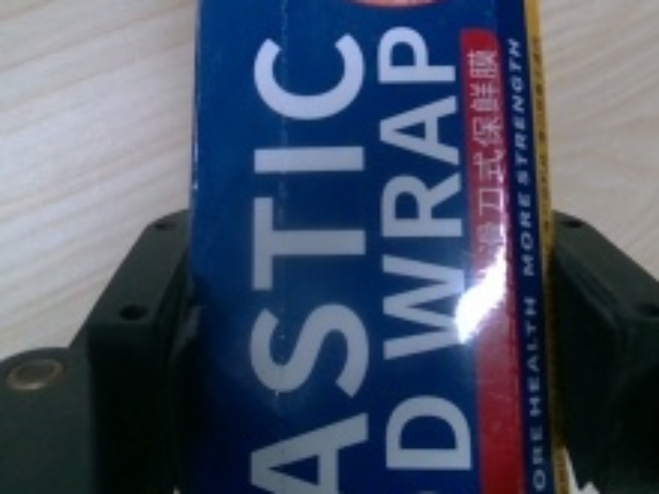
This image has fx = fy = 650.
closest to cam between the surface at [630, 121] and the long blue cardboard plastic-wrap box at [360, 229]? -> the long blue cardboard plastic-wrap box at [360, 229]
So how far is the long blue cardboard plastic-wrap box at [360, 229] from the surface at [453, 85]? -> 23 mm
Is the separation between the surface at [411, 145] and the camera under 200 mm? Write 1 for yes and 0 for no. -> 1
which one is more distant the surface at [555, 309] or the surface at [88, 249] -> the surface at [88, 249]
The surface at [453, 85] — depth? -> 87 mm
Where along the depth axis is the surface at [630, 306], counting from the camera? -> 74 mm
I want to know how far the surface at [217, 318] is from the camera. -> 83 mm
